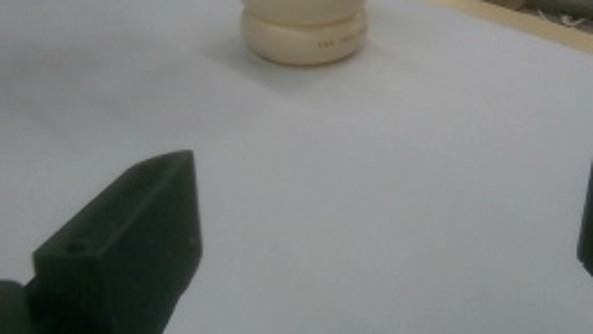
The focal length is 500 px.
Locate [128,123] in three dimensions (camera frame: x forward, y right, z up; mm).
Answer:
(332, -107, 29)

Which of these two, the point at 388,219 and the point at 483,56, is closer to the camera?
the point at 388,219

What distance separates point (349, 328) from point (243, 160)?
12.6 centimetres

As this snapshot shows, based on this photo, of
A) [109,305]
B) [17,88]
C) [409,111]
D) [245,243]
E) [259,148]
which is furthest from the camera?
[17,88]

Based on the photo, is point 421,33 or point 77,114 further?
point 421,33

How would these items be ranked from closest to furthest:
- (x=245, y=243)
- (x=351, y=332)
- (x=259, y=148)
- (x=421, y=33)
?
(x=351, y=332) < (x=245, y=243) < (x=259, y=148) < (x=421, y=33)

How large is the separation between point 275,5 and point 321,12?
33 millimetres

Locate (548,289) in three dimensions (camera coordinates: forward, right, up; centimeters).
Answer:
(22.0, 11.4, -5.6)

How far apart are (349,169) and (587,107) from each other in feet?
0.603

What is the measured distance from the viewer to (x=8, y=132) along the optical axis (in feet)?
1.075

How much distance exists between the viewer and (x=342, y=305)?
22.0 cm

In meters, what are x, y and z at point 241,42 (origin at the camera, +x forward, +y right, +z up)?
(0.420, -0.045, 0.104)

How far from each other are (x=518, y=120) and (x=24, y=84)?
347 millimetres

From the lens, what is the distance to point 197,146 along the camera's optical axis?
0.312 m

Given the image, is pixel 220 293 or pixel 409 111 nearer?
pixel 220 293

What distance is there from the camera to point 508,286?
223 millimetres

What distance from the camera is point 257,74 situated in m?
0.379

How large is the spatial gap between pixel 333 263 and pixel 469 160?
113 millimetres

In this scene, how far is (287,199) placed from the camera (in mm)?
273

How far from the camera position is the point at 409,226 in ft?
0.833

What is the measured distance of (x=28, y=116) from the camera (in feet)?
1.118

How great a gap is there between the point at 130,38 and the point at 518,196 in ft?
1.087

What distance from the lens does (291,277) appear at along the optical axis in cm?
23.3
